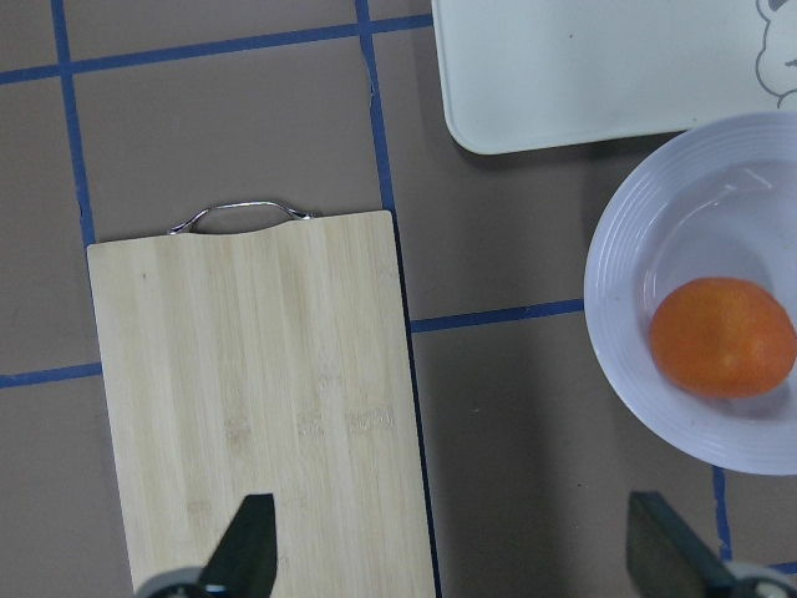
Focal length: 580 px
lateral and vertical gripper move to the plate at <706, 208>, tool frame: 219 millimeters to the right / 98 millimeters up
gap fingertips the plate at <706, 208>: 375 millimeters
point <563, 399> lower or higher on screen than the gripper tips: higher
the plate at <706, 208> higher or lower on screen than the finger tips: higher
